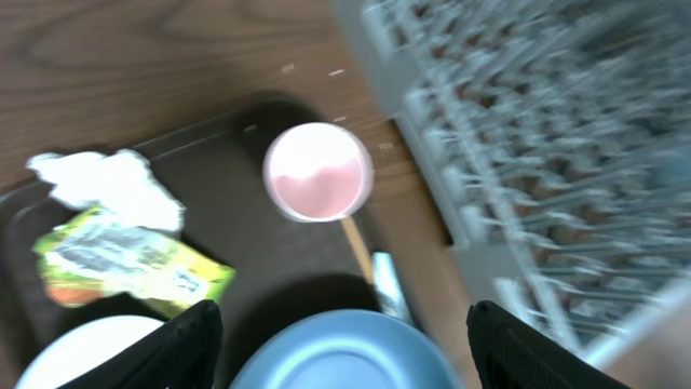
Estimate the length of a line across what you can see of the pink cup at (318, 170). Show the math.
Physical size ~ 7.4 cm
Edge pixels: (318, 123), (318, 220)
Size in pixels = 220 - 123 = 97 px
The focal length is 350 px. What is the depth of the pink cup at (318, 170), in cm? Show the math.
Depth = focal length * physical size / size in pixels = 350 * 7.4 / 97 = 26.7 cm
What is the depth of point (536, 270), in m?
0.28
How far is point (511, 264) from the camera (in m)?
0.29
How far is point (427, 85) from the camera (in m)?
0.31
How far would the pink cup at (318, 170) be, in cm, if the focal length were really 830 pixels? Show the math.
Depth = focal length * physical size / size in pixels = 830 * 7.4 / 97 = 63.3 cm
